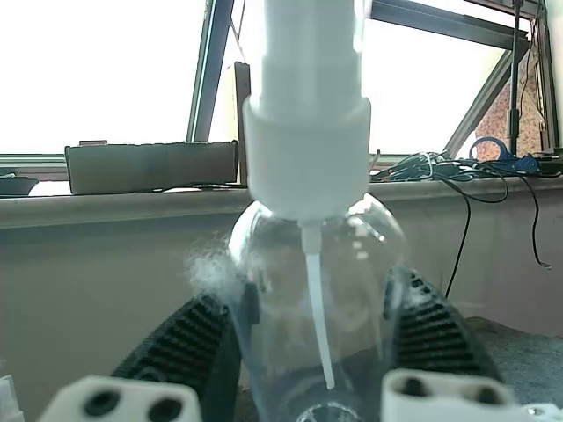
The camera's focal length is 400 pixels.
Check which of the point at (25, 352) and the point at (231, 21) is farther from the camera.
A: the point at (231, 21)
B: the point at (25, 352)
=> A
Depth order question: does the point at (79, 65) come after the point at (43, 376) going away from the camera?
A: No
B: Yes
=> B
What's nearer the camera in this picture, the point at (133, 37) or the point at (425, 57)?
A: the point at (133, 37)
B: the point at (425, 57)
=> A
Report the depth value at the point at (552, 246).
A: 187.7 cm
B: 42.5 cm
C: 89.3 cm
=> C
Work out how far the point at (79, 65) is from the point at (25, 352).
A: 28.5 cm
B: 57.0 cm
C: 114.1 cm
=> B
